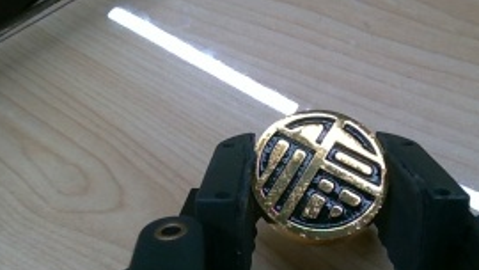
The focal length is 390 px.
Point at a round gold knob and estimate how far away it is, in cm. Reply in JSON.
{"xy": [320, 174], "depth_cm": 8.6}
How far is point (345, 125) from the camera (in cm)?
8.8
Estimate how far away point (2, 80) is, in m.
0.148
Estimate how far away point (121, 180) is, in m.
0.126
